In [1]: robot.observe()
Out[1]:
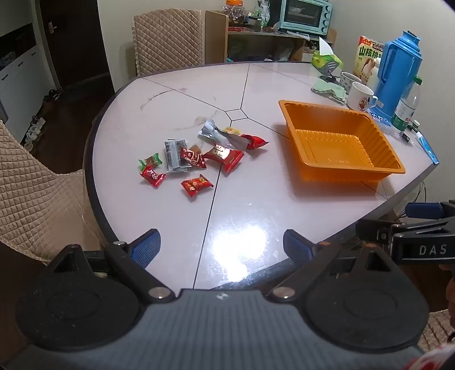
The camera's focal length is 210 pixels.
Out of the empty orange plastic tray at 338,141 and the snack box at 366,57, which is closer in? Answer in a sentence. From the camera's viewpoint, the closer of the empty orange plastic tray at 338,141 and the snack box at 366,57 is the empty orange plastic tray.
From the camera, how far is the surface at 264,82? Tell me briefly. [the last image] The surface at 264,82 is at a depth of 26.2 inches.
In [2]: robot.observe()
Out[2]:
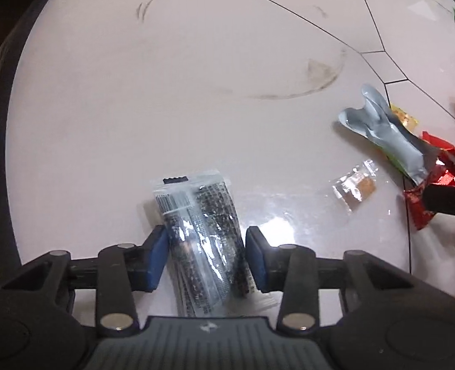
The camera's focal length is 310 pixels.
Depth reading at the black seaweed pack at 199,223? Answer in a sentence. The black seaweed pack at 199,223 is at a depth of 6.1 inches.
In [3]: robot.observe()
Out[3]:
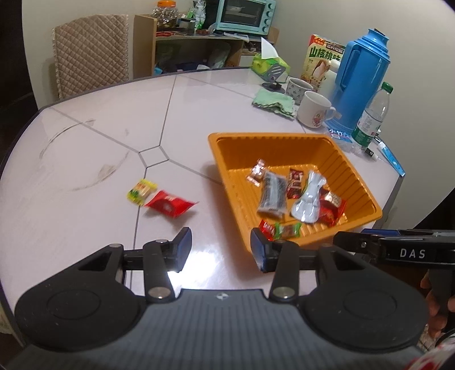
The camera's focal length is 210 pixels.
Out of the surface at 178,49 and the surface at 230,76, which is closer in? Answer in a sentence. Out of the surface at 178,49 and the surface at 230,76, closest to the camera is the surface at 230,76.
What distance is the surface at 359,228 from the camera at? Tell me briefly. The depth of the surface at 359,228 is 13.8 inches.
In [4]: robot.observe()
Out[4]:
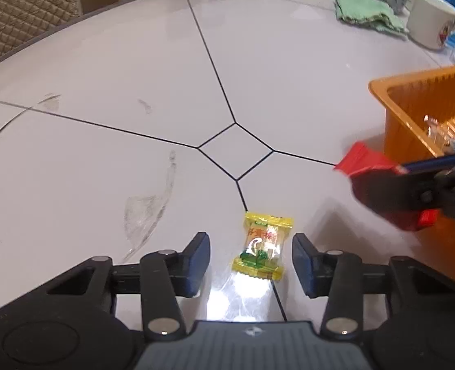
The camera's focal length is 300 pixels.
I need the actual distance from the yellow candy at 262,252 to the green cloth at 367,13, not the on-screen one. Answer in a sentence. Going straight from the yellow candy at 262,252 to the green cloth at 367,13 covers 17.5 inches.
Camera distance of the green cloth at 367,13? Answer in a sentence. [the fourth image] The green cloth at 367,13 has a depth from the camera of 16.0 inches.
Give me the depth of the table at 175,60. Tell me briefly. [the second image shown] The depth at the table at 175,60 is 9.6 inches.
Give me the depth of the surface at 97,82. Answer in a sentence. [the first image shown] From the look of it, the surface at 97,82 is 89.0 inches from the camera.
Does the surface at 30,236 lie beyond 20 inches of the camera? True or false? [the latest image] False.
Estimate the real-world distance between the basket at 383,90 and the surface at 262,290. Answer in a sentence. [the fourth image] As the crow flies, the basket at 383,90 to the surface at 262,290 is 6.7 inches.
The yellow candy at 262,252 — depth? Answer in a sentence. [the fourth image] Along the camera's viewing axis, the yellow candy at 262,252 is 7.3 inches out.
